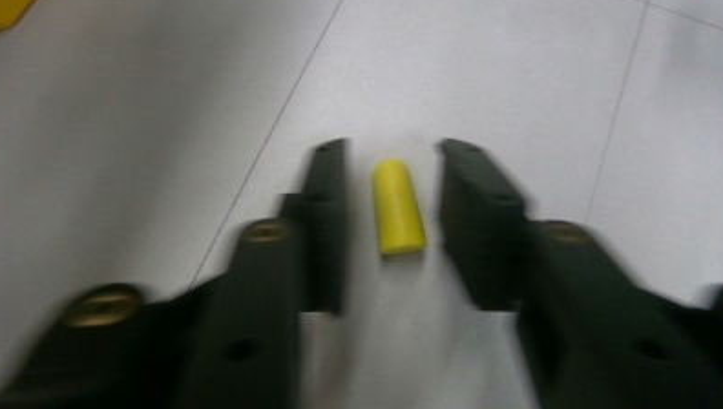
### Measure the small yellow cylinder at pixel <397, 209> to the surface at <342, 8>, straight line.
2.8 inches

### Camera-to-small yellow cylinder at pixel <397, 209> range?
3.8 inches

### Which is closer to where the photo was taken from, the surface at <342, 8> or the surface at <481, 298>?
the surface at <481, 298>

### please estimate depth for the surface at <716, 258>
4.2 inches

